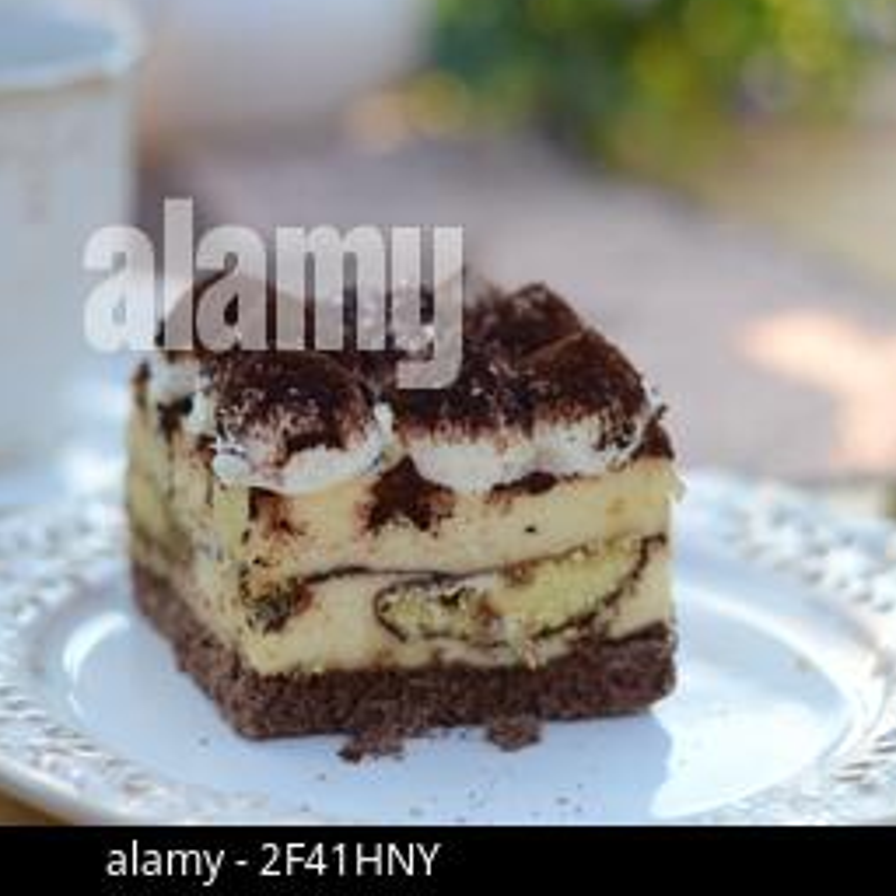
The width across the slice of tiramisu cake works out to 3.3 inches.
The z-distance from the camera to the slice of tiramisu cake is 23.8 inches.
